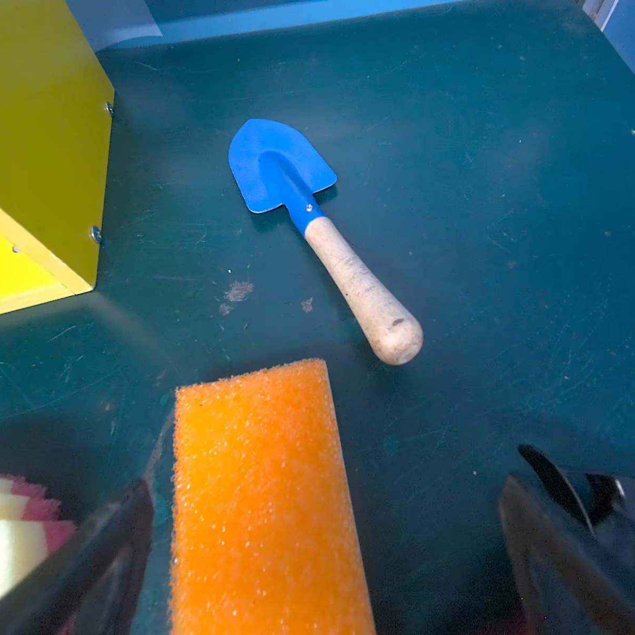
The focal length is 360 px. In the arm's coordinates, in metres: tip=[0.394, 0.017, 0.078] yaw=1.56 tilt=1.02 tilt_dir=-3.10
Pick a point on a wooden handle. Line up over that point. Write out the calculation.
Wooden handle: pixel (391, 329)
Going straight down, the gripper lands at: (324, 501)
Error right in the image ≈ 0.030 m
Error up in the image ≈ 0.059 m
Image right, in the arm's axes = (cos(yaw), sin(yaw)) = (cos(1.56), sin(1.56)) = (0.011, 1.000)
Image up, in the arm's axes = (-sin(yaw), cos(yaw)) = (-1.000, 0.011)
Move = error right × image right + error up × image up = 0.030 × (0.011, 1.000) + 0.059 × (-1.000, 0.011) = (-0.059, 0.031) m
Goal = tip + move = (0.394, 0.017) + (-0.059, 0.031) = (0.335, 0.048) m
Length of the move = √((-0.059)² + 0.031²) = 0.067 m
Already lined up (within 0.02 m)? 0.067 ≥ 0.02, so no
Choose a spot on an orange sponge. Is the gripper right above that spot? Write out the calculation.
Orange sponge: pixel (268, 572)
Going straight down, the gripper lands at: (324, 501)
Error right in the image ≈ -0.020 m
Error up in the image ≈ -0.019 m
Image right, in the arm's axes = (cos(yaw), sin(yaw)) = (cos(1.56), sin(1.56)) = (0.011, 1.000)
Image up, in the arm's axes = (-sin(yaw), cos(yaw)) = (-1.000, 0.011)
Move = error right × image right + error up × image up = -0.020 × (0.011, 1.000) + (-0.019) × (-1.000, 0.011) = (0.019, -0.020) m
Goal = tip + move = (0.394, 0.017) + (0.019, -0.020) = (0.413, -0.003) m
Length of the move = √(0.019² + (-0.020)²) = 0.028 m
Lined up (within 0.02 m)? 0.028 ≥ 0.02, so no
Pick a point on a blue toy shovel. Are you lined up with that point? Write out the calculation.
Blue toy shovel: pixel (279, 168)
Going straight down, the gripper lands at: (324, 501)
Error right in the image ≈ -0.029 m
Error up in the image ≈ 0.183 m
Image right, in the arm's axes = (cos(yaw), sin(yaw)) = (cos(1.56), sin(1.56)) = (0.011, 1.000)
Image up, in the arm's axes = (-sin(yaw), cos(yaw)) = (-1.000, 0.011)
Move = error right × image right + error up × image up = -0.029 × (0.011, 1.000) + 0.183 × (-1.000, 0.011) = (-0.183, -0.027) m
Goal = tip + move = (0.394, 0.017) + (-0.183, -0.027) = (0.211, -0.010) m
Length of the move = √((-0.183)² + (-0.027)²) = 0.185 m
Lined up (within 0.02 m)? 0.185 ≥ 0.02, so no
